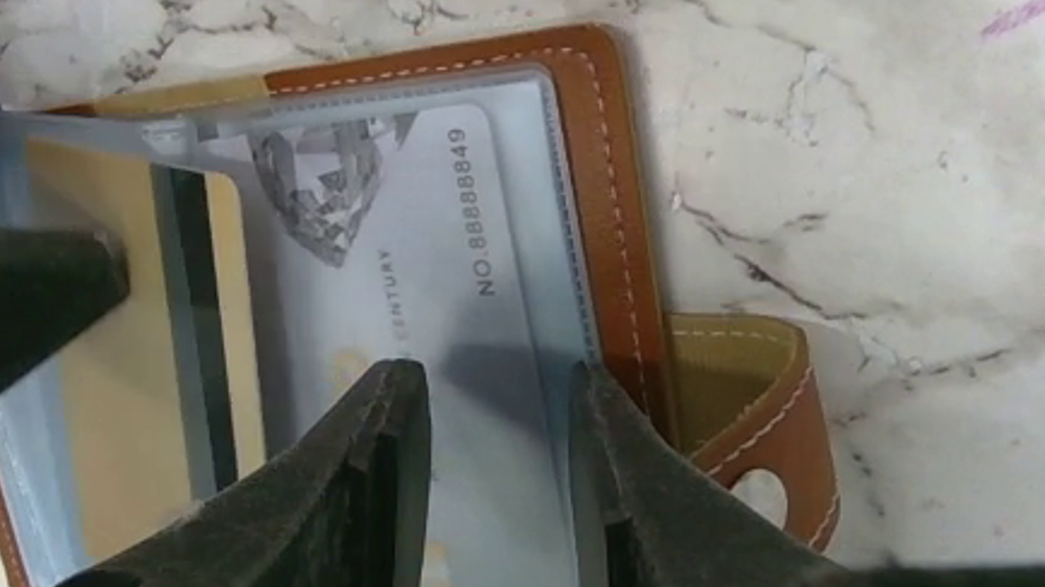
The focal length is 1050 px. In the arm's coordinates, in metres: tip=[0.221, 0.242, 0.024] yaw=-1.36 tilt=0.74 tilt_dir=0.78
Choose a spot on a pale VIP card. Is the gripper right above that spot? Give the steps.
Pale VIP card: pixel (374, 200)
Going straight down, the gripper lands at: (525, 365)
Gap right in the picture ≈ -0.025 m
Gap up in the picture ≈ 0.024 m
Picture right, in the arm's axes = (cos(yaw), sin(yaw)) = (cos(-1.36), sin(-1.36)) = (0.209, -0.978)
Picture up, in the arm's axes = (-sin(yaw), cos(yaw)) = (0.978, 0.209)
Move = gap right × picture right + gap up × picture up = -0.025 × (0.209, -0.978) + 0.024 × (0.978, 0.209) = (0.018, 0.029) m
New position = tip + move = (0.221, 0.242) + (0.018, 0.029) = (0.239, 0.271) m
Length of the move = √(0.018² + 0.029²) = 0.034 m
Lined up (within 0.02 m)? 0.034 ≥ 0.02, so no
